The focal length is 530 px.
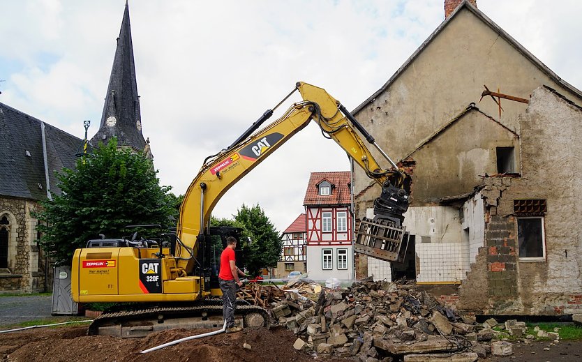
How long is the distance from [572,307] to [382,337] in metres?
5.73

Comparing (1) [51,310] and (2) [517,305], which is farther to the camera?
(1) [51,310]

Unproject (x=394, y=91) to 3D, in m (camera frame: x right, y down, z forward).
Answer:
(3.46, -3.01, 17.86)

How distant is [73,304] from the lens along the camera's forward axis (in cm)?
1516

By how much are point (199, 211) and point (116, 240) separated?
173cm

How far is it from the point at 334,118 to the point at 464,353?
5.34 metres

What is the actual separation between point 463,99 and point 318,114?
26.9ft

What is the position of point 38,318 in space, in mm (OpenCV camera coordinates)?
(-7075, 3855, 14984)

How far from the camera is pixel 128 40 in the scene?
49.8 m

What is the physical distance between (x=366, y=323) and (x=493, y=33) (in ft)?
40.4

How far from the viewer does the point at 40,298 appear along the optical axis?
25.0 m

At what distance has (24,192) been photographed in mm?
32375

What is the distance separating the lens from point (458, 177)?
612 inches

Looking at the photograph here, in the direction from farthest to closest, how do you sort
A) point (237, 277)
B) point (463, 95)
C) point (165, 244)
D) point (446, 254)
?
1. point (463, 95)
2. point (446, 254)
3. point (165, 244)
4. point (237, 277)

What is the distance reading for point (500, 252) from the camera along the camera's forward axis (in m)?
12.4

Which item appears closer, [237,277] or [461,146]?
[237,277]

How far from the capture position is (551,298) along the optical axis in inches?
481

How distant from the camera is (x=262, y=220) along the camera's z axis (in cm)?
4434

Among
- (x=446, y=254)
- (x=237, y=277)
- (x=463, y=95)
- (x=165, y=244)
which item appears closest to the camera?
(x=237, y=277)

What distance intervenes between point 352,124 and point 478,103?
7.31 metres

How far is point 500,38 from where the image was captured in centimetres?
1786

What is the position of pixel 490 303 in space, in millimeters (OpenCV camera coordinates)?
(4597, 2818, 12328)

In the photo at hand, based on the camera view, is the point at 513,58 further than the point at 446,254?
Yes
